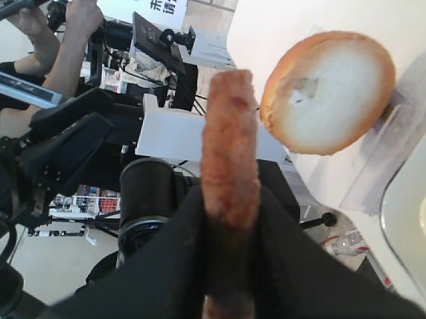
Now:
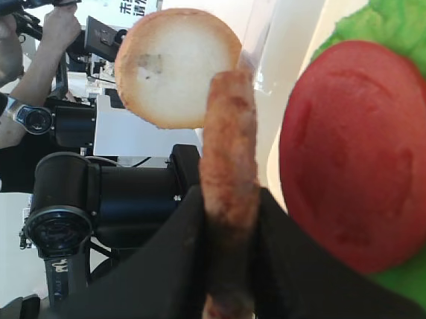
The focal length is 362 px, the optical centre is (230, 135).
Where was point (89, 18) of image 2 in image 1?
[136, 14]
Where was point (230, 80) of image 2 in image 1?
moved
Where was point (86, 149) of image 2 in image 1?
[127, 147]
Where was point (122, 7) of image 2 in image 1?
[152, 3]
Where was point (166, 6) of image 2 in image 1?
[242, 13]
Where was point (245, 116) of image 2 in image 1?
moved
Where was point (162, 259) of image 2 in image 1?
on the gripper
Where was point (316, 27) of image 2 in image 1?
out of view
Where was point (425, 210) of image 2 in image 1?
out of view
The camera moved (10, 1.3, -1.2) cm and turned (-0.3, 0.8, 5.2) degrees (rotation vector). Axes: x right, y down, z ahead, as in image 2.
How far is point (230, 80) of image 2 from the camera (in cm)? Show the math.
Same point in image 1: it moved, so can't triangulate
Depth ≈ 11.1 cm
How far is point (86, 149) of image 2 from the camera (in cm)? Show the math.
Same point in image 1: (127, 147)
Lens distortion: small
Without the rotation = (127, 147) rotated by (0.3, -0.8, -5.2) degrees = (123, 155)
Parallax in x = 123 - 86 = 37 px
Pixels from centre = 123 - 230 = -107 px
Depth = (focal length * move right - pixels from centre * move ahead) / parallax = (362 * 10 - (-107) * (-1.2)) / 37 = (3620 - 128.4) / 37 = 3491.6 / 37 = 94.4 cm
